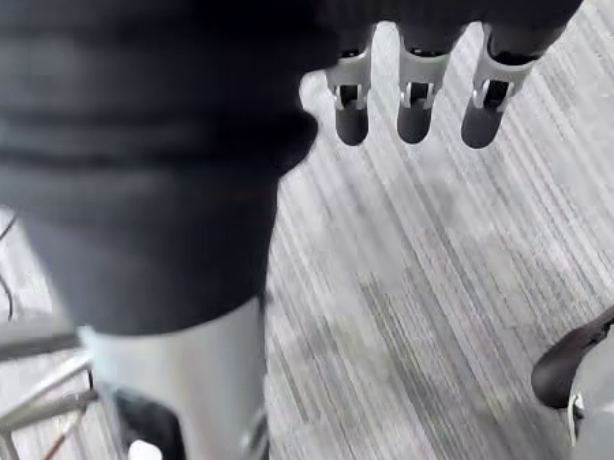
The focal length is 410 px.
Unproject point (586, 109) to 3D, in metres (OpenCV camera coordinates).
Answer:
(0.363, -0.157, 0.503)

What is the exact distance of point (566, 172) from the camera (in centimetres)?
51.1

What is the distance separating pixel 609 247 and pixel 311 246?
0.41m

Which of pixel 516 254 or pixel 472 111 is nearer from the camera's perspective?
pixel 472 111

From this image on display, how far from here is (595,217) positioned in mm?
497

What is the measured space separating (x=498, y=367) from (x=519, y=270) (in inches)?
5.30

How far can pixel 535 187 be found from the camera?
525 mm

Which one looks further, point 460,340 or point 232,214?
point 460,340

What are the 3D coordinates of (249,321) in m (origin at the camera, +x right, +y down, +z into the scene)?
(-0.010, 0.017, 0.077)

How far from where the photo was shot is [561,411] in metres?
0.51

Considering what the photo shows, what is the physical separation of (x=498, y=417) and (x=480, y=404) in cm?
2.6

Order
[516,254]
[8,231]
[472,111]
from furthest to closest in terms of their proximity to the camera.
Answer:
[8,231]
[516,254]
[472,111]

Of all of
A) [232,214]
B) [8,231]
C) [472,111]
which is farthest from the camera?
[8,231]

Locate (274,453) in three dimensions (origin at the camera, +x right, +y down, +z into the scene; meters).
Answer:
(-0.049, 0.357, 0.673)

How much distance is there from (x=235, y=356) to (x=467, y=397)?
0.57 m

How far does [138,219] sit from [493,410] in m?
0.61

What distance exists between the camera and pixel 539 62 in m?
0.53

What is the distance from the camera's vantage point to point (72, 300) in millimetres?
69

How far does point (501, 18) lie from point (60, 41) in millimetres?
78

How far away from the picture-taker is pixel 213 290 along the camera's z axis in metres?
0.07

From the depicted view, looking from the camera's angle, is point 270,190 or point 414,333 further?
point 414,333

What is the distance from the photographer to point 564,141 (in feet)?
1.68

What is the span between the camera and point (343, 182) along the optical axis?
0.63 m
